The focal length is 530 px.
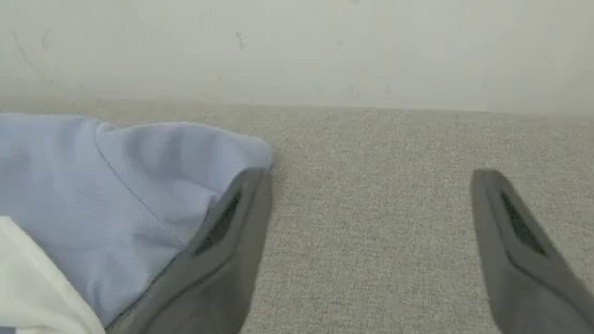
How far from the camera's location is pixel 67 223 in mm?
292

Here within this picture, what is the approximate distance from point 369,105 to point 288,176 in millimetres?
243

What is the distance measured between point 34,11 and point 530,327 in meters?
0.638

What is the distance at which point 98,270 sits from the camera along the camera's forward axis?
27.6cm

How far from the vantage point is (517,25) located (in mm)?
455

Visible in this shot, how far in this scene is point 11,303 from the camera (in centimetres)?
25.2

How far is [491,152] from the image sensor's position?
0.330 meters

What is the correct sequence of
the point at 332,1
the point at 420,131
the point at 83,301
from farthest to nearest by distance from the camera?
the point at 332,1
the point at 420,131
the point at 83,301

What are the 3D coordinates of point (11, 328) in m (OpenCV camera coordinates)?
(-0.125, 0.071, 0.252)

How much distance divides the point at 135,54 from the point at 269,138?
0.938 feet

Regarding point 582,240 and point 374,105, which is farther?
point 374,105

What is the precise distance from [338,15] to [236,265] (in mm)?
447

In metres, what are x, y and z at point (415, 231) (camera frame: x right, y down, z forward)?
(0.062, 0.034, 0.273)

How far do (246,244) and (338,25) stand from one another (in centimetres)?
44.5

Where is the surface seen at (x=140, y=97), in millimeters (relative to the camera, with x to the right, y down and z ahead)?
(-176, -80, 631)

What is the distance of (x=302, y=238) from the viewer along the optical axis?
0.279m

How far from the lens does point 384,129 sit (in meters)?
0.371

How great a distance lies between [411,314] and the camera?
0.230 metres

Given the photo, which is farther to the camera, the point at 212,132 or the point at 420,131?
the point at 420,131

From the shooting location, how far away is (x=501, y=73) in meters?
0.486

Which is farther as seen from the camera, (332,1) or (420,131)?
(332,1)

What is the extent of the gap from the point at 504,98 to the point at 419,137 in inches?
7.64

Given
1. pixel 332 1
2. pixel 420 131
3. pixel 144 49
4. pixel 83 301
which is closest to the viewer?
pixel 83 301
